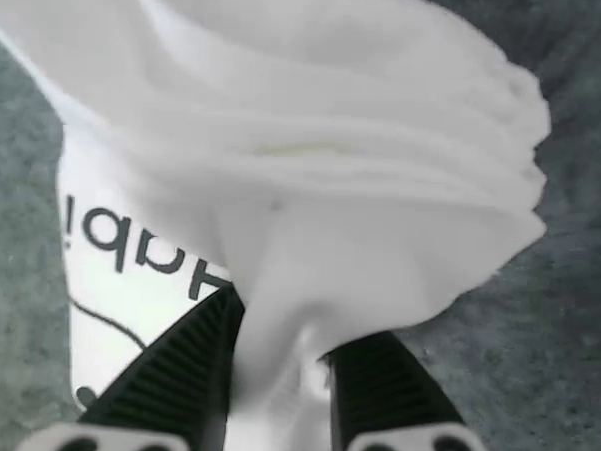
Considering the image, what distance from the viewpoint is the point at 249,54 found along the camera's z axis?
12.1 centimetres

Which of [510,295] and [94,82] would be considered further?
[510,295]

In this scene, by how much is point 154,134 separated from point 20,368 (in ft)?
0.45

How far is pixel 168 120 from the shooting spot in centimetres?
12.6

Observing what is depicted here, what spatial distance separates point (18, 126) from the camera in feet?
0.48

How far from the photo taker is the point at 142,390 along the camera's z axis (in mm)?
88

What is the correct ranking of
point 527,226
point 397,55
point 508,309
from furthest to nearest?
point 508,309
point 527,226
point 397,55

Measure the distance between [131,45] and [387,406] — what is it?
0.363ft

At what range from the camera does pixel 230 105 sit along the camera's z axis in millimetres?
125

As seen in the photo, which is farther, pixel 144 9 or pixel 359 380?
pixel 144 9

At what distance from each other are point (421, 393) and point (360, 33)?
89mm

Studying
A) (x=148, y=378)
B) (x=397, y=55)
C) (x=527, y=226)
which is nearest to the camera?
(x=148, y=378)

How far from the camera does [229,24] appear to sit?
0.12 meters

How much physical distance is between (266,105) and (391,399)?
0.08m

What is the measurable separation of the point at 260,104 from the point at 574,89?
0.09 metres

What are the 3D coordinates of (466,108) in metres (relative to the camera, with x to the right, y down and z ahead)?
(0.046, -0.032, 0.124)

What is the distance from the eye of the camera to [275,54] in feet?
0.40

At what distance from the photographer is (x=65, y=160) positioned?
14.4cm

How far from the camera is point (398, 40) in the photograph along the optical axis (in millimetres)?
119

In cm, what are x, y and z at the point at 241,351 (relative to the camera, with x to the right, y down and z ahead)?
(-1.5, 3.1, 11.3)

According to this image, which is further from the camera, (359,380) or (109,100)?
(109,100)

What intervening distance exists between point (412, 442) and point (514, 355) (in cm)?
12.8

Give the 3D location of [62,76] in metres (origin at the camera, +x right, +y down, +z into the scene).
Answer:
(-0.065, -0.041, 0.125)
